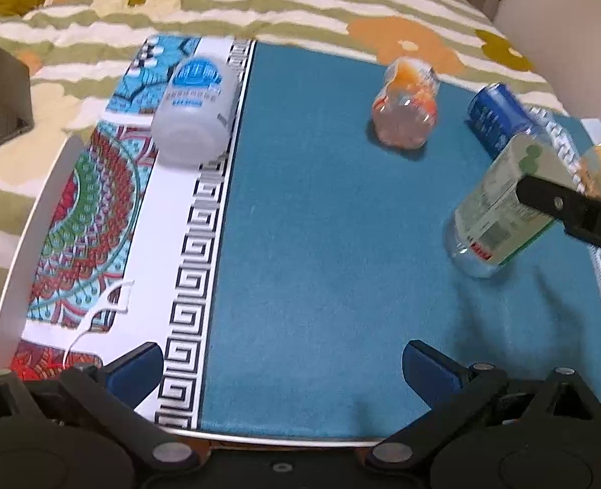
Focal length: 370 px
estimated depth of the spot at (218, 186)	11.0 in.
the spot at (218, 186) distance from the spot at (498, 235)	8.2 in.
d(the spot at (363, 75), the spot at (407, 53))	19.3 in.
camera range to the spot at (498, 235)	9.2 in.
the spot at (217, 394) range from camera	8.2 in.
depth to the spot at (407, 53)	30.0 in.
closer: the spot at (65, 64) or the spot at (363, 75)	The spot at (363, 75).
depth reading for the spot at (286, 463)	2.3 in.
